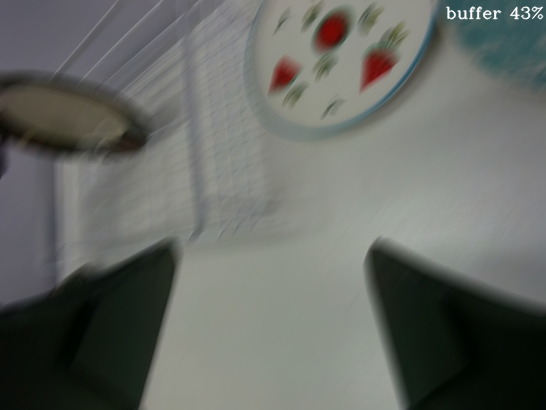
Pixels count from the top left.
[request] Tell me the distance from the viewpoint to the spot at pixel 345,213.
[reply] Roughly 31.6 centimetres
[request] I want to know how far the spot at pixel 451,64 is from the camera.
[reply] Roughly 26.7 centimetres
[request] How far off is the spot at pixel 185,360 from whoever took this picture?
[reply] Roughly 44.6 centimetres
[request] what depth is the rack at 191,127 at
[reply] Roughly 30.0 centimetres
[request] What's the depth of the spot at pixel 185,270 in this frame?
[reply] Roughly 46.1 centimetres
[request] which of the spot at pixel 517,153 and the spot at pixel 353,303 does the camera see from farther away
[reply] The spot at pixel 353,303
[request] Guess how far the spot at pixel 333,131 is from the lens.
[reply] Roughly 30.8 centimetres
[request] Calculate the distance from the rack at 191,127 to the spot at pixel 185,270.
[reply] Roughly 23.1 centimetres
